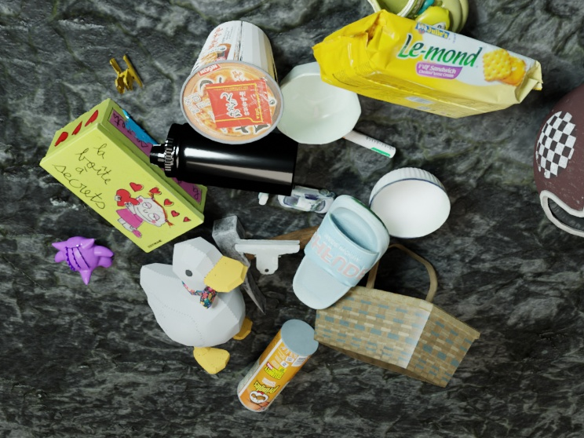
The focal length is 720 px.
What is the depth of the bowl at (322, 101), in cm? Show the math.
Edges: (282, 110), (361, 109)
True span across the line of sight ≈ 10.6 cm
Apparent span = √((361 − 282)² + (110 − 109)²) = 79 px
Distance = focal length × true span / apparent span = 720 × 10.6 / 79 = 96.6 cm
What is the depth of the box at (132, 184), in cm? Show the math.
Edges: (67, 124), (183, 234)
True span across the line of sight ≈ 23.3 cm
Apparent span = √((183 − 67)² + (234 − 124)²) = 160 px
Distance = focal length × true span / apparent span = 720 × 23.3 / 160 = 104.8 cm
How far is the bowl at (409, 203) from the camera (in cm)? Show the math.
Edges: (369, 202), (450, 202)
True span across the line of sight ≈ 12.0 cm
Apparent span = 450 − 369 = 81 px
Distance = focal length × true span / apparent span = 720 × 12.0 / 81 = 106.7 cm
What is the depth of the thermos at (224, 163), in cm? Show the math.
Edges: (151, 147), (296, 165)
True span across the line of sight ≈ 20.4 cm
Apparent span = √((296 − 151)² + (165 − 147)²) = 146 px
Distance = focal length × true span / apparent span = 720 × 20.4 / 146 = 100.6 cm
